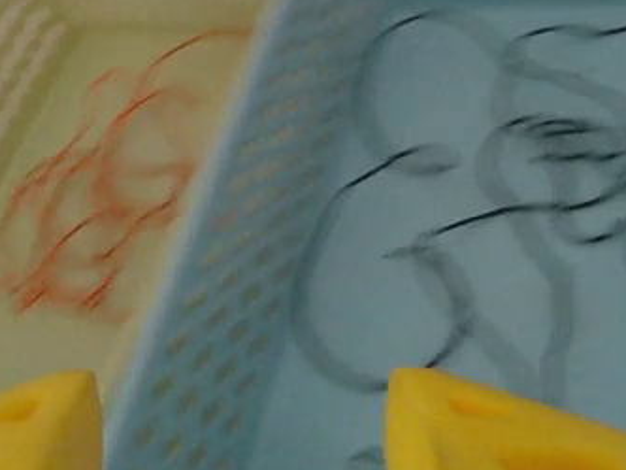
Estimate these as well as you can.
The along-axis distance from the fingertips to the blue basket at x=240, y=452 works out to 0.13 m.
